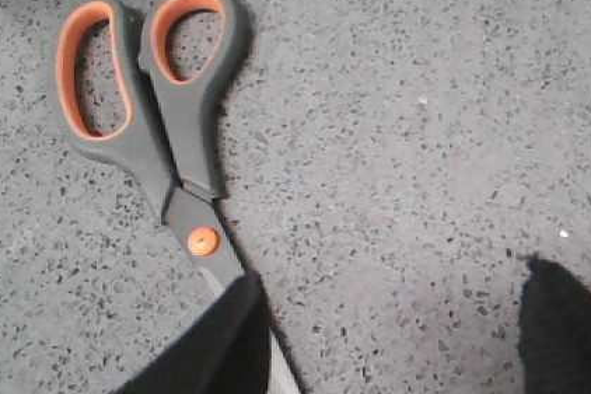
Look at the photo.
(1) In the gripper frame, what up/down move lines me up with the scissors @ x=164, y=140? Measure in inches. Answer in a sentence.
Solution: The up/down offset of the scissors @ x=164, y=140 from the tool axis, in the tool frame, is 0.8 inches down.
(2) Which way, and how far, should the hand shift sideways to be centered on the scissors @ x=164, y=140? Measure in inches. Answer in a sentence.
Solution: In the left-right direction, the scissors @ x=164, y=140 are displaced from the claw by 3.3 inches left.
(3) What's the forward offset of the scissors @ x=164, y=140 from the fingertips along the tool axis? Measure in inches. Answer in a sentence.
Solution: Moving straight along its axis, the tool tip reaches the level of the scissors @ x=164, y=140 after 5.4 inches.
